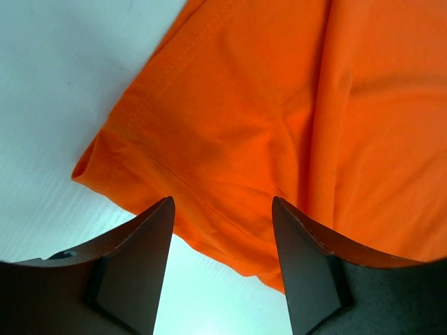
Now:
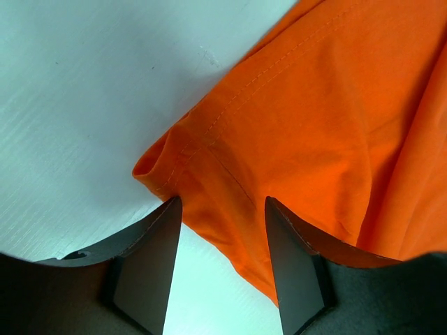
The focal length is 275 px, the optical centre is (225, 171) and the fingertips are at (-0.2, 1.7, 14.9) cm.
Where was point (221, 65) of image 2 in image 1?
[130, 69]
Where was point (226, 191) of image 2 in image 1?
[160, 177]
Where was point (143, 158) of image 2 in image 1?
[79, 162]
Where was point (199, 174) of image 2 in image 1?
[135, 168]
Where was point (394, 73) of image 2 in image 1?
[291, 48]
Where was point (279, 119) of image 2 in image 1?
[195, 107]
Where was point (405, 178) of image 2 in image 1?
[322, 137]
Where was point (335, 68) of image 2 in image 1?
[235, 53]
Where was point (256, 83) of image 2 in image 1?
[166, 79]
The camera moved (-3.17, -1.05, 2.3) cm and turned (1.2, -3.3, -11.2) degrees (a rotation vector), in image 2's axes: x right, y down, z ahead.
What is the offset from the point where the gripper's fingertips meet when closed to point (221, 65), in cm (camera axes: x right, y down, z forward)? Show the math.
In image 1: (130, 69)
Lens distortion: small
Corrected for the turn = (130, 69) rotated by (-1.2, 3.3, 11.2) degrees = (168, 62)
Disparity in x = 168 − 221 = -53 px
Pixels from centre = 168 − 225 = -57 px
Depth = (focal length × move right − pixels from centre × move ahead) ÷ disparity = (275 × (-3.17) − (-57) × 2.3) ÷ (-53) = (-871.75 − (-131.1)) ÷ (-53) = -740.65 ÷ (-53) = 14.0 cm
Right of the camera = (x − centre x) × depth ÷ focal length = (221 − 225) × 14.0 ÷ 275 = -0.2 cm
Down from the camera = (y − centre y) × depth ÷ focal length = (65 − 171) × 14.0 ÷ 275 = -5.4 cm
From the fingertips = (right, down, depth) − fingertips = (-0.2, -5.4, 14.0) − (-0.2, 1.7, 14.9) = (0.0, -7.1, -0.9) cm
Between the fingers? no
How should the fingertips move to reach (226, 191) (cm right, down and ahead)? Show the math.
In image 1: (160, 177)
Lens distortion: small
Corrected for the turn = (160, 177) rotated by (-1.2, 3.3, 11.2) degrees = (176, 172)
Disparity in x = 176 − 226 = -50 px
Pixels from centre = 176 − 225 = -49 px
Depth = (focal length × move right − pixels from centre × move ahead) ÷ disparity = (275 × (-3.17) − (-49) × 2.3) ÷ (-50) = (-871.75 − (-112.7)) ÷ (-50) = -759.05 ÷ (-50) = 15.2 cm
Right of the camera = (x − centre x) × depth ÷ focal length = (226 − 225) × 15.2 ÷ 275 = 0.1 cm
Down from the camera = (y − centre y) × depth ÷ focal length = (191 − 171) × 15.2 ÷ 275 = 1.1 cm
From the fingertips = (right, down, depth) − fingertips = (0.1, 1.1, 15.2) − (-0.2, 1.7, 14.9) = (0.3, -0.6, 0.3) cm
Between the fingers? maybe
